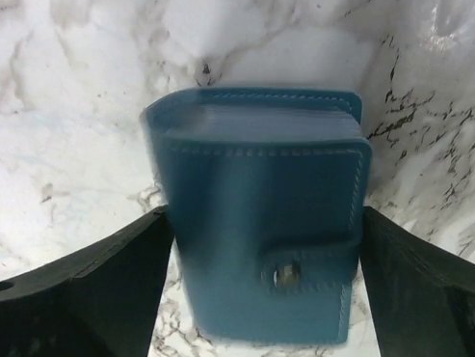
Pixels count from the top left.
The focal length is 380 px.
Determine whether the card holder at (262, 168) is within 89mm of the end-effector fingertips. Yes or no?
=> Yes
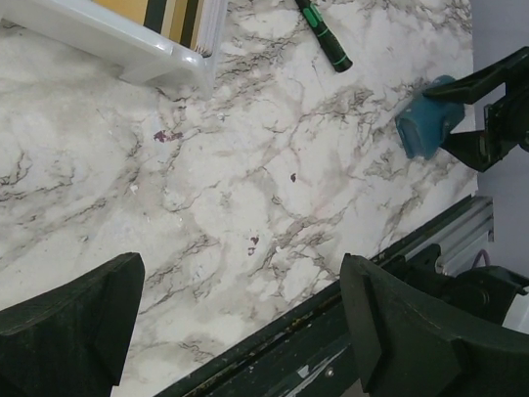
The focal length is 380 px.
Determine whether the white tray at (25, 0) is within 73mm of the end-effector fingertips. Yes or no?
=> No
